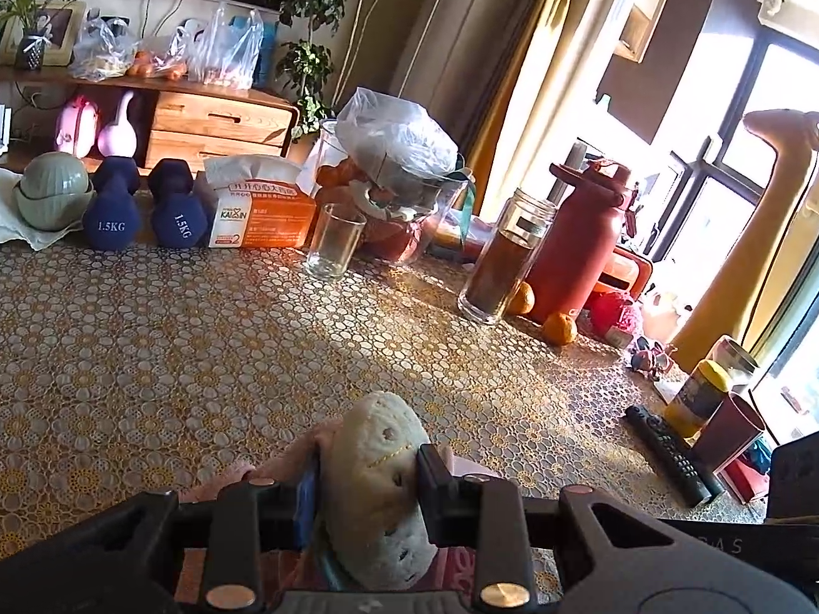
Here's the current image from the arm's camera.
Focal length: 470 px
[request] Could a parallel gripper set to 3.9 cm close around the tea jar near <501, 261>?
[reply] No.
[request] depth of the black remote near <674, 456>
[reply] 46.5 cm.
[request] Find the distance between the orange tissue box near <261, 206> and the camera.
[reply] 50.6 cm.
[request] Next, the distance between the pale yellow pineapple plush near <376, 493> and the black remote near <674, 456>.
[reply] 50.8 cm.
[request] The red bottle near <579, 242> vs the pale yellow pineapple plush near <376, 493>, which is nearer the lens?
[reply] The pale yellow pineapple plush.
